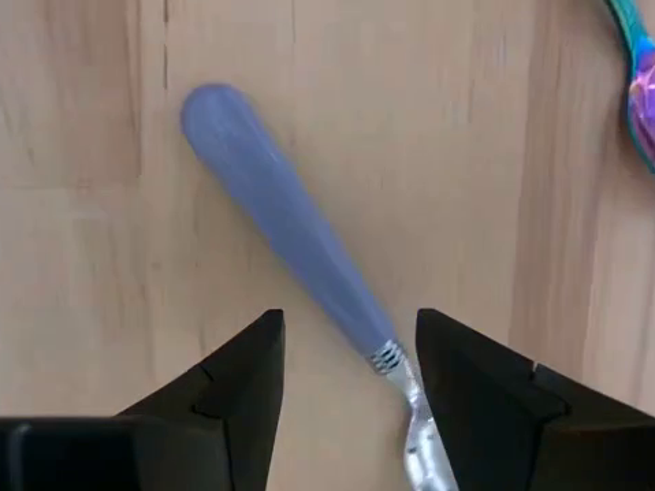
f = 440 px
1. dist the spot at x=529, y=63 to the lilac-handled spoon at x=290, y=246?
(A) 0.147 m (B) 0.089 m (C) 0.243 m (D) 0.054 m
(B)
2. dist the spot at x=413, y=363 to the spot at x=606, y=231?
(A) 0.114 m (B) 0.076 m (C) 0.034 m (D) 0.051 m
(B)
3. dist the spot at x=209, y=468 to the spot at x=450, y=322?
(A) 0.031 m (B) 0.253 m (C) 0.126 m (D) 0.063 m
(D)
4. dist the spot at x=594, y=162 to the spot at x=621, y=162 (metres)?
0.010 m
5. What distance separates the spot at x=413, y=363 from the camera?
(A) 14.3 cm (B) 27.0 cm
(A)
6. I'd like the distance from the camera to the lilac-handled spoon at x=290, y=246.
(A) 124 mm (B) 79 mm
(A)
